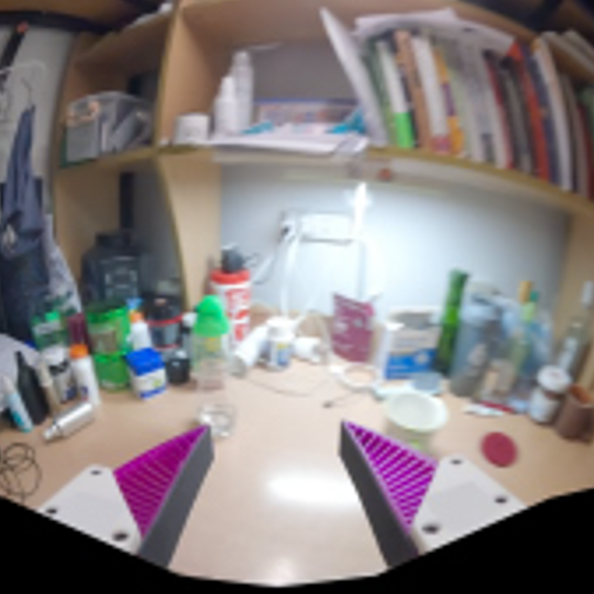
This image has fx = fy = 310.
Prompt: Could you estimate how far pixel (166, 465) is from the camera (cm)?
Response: ~10.2 cm

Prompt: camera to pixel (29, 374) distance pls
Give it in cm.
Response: ~36.0 cm

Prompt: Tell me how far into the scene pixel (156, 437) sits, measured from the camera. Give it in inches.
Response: ~16.9 in

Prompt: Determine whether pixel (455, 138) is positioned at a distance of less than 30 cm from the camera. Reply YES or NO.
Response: NO

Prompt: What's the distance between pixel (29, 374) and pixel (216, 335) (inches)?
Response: ~14.0 in

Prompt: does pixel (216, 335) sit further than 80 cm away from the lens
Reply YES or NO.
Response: NO

